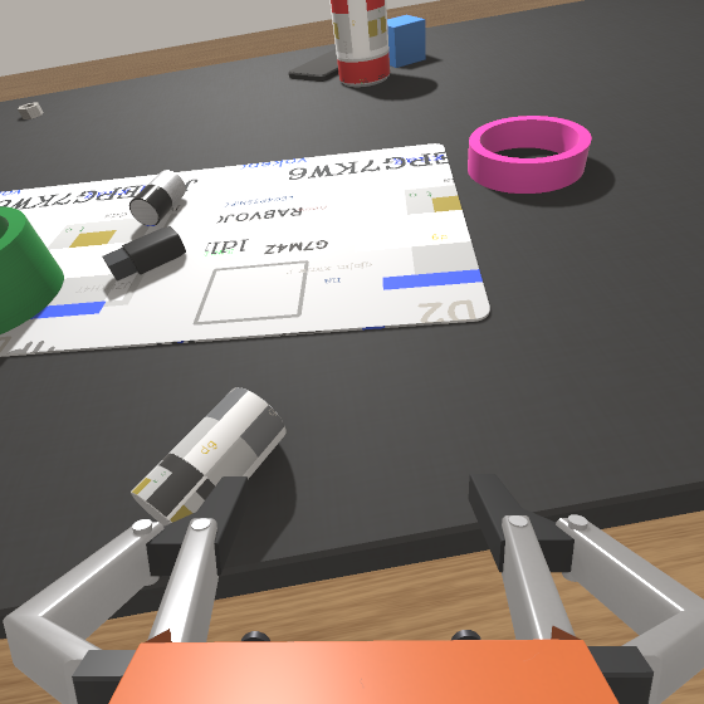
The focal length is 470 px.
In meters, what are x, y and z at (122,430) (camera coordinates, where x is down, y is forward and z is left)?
(0.041, 0.247, 0.120)

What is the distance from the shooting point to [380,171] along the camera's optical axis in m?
0.419

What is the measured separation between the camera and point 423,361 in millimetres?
256

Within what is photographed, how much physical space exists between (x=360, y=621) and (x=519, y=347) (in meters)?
0.681

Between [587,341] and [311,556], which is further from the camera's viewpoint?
[587,341]

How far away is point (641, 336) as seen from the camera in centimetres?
25.0

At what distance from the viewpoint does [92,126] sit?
24.25 inches

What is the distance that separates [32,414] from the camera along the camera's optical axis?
263 millimetres

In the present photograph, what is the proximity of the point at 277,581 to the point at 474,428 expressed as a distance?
111mm

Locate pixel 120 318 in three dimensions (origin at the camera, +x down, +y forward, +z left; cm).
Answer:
(-2.2, 31.3, 15.4)

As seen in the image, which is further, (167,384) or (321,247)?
(321,247)

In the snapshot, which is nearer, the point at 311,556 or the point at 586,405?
the point at 311,556

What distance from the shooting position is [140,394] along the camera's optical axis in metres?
0.264

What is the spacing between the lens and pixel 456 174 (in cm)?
40.2

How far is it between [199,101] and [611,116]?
0.505 meters

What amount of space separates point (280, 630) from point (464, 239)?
0.722 m

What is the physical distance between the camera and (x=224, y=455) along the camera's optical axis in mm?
194
